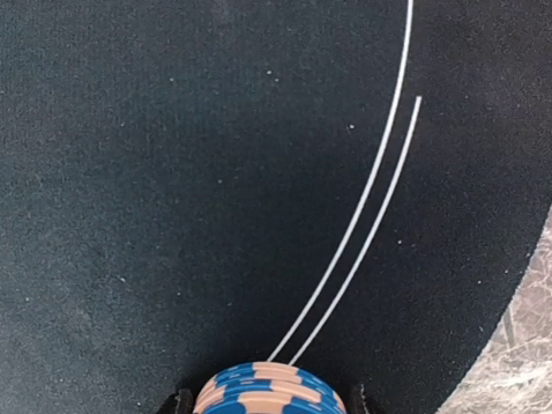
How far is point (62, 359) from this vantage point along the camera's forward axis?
8.9 centimetres

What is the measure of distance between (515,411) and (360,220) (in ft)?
0.30

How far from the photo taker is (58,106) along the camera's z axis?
7.9cm

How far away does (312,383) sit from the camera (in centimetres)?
8.0

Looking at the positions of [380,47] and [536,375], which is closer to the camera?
[380,47]

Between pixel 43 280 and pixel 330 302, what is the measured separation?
2.78 inches

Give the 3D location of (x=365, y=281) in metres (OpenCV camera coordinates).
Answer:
(0.021, 0.017, 0.090)

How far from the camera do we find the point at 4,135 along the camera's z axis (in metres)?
0.08

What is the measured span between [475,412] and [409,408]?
0.03 meters

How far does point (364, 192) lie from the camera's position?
86 millimetres

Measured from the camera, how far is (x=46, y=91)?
0.257ft

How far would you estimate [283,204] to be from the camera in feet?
0.28

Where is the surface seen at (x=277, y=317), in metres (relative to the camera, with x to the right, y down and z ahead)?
(0.000, 0.026, 0.090)

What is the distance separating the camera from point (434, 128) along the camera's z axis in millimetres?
85

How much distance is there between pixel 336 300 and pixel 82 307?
62 millimetres

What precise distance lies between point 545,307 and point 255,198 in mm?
91

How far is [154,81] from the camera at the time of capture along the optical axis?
0.08 meters

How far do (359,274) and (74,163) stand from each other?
7.0 centimetres

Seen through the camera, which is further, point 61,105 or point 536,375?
point 536,375

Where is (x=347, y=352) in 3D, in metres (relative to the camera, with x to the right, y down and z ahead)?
(0.018, 0.036, 0.092)
